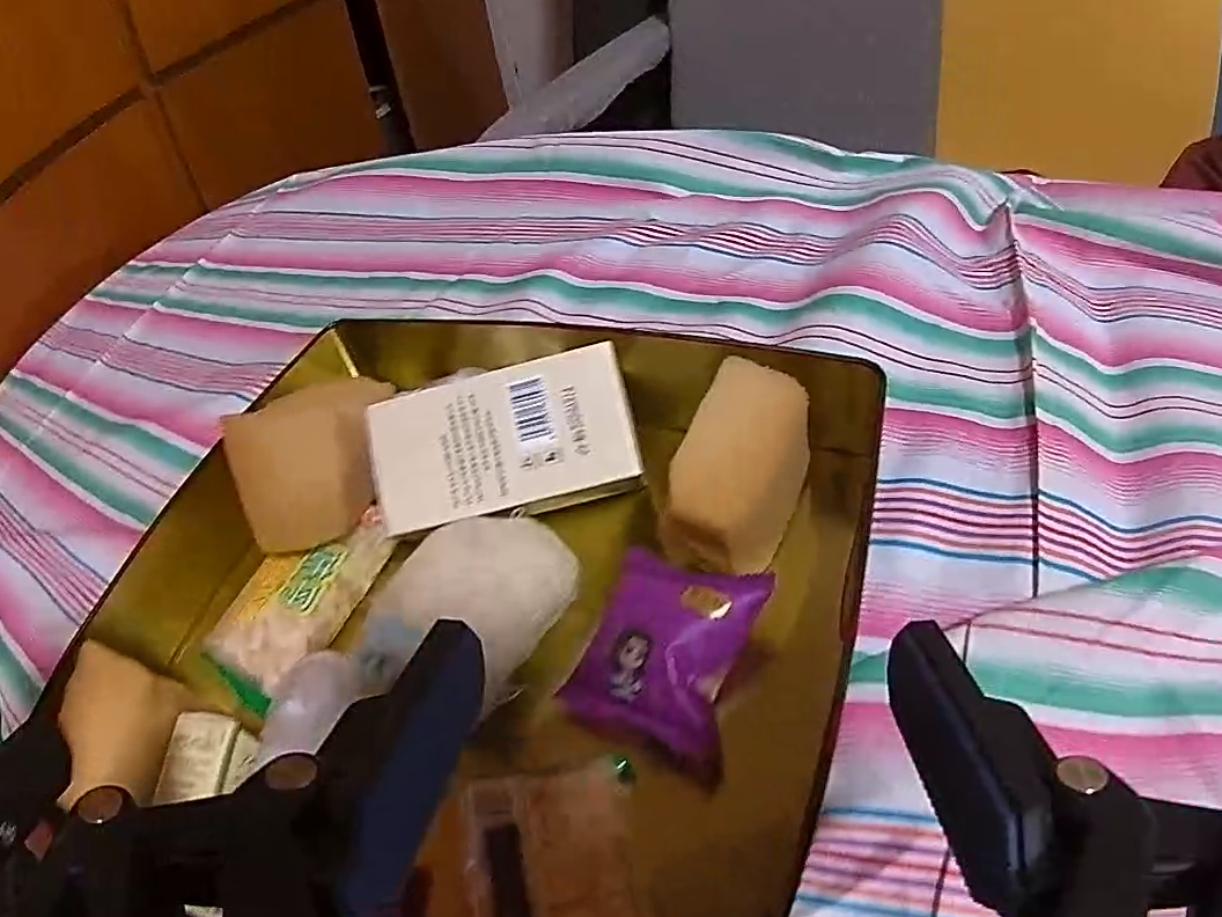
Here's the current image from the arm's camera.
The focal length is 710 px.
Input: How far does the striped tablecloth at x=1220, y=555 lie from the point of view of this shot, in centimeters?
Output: 22.1cm.
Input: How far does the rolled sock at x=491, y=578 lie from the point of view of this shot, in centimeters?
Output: 22.7cm.
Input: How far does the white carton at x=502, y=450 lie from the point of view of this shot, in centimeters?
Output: 25.0cm.
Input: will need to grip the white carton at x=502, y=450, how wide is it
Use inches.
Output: 2.0in.
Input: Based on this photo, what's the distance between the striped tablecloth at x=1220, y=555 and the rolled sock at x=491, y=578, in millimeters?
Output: 278mm.
